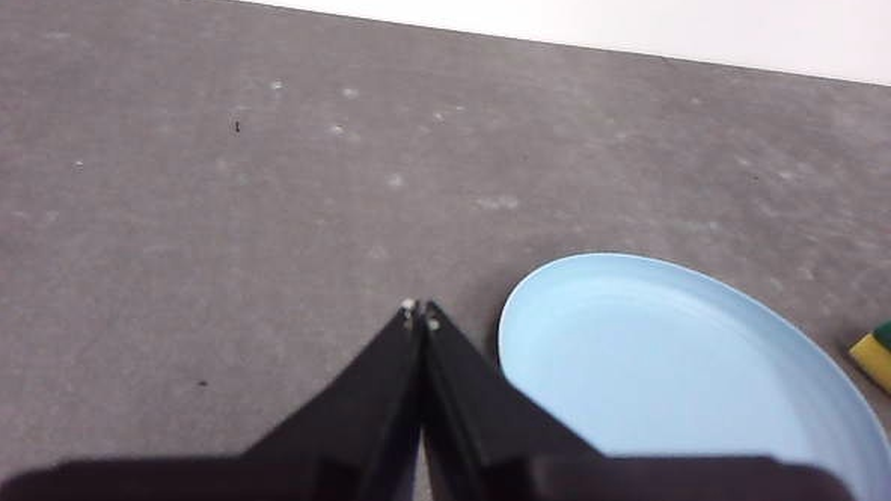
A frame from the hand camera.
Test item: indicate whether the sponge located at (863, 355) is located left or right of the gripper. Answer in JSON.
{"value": "right"}
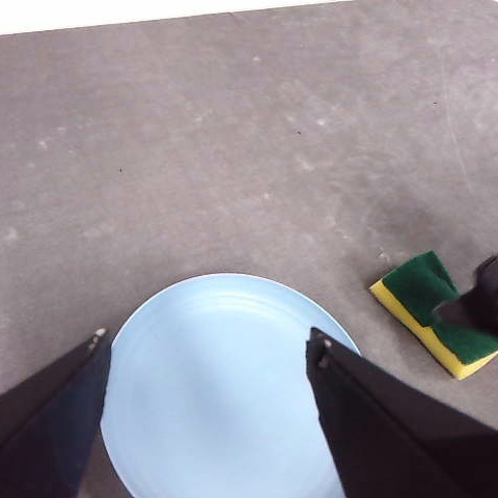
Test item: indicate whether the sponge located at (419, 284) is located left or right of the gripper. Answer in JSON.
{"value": "right"}
